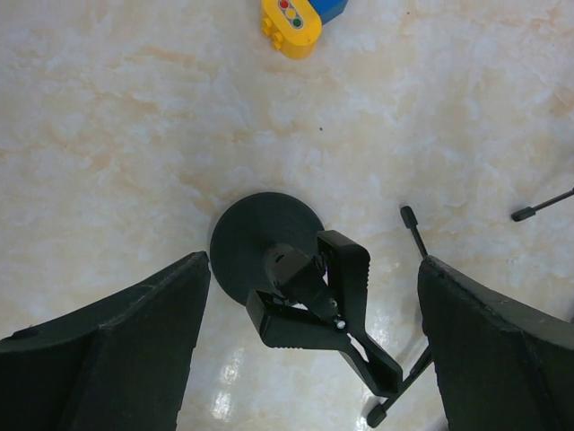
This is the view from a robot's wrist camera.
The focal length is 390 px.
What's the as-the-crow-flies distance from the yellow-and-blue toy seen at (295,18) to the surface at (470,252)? 28.7 centimetres
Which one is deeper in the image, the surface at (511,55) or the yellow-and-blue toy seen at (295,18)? The surface at (511,55)
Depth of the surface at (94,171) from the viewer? 35.4 centimetres
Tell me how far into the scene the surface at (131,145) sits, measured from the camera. 35.8 centimetres
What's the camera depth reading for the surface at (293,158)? 37.4 centimetres
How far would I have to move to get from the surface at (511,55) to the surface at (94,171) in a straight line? 43.9 centimetres
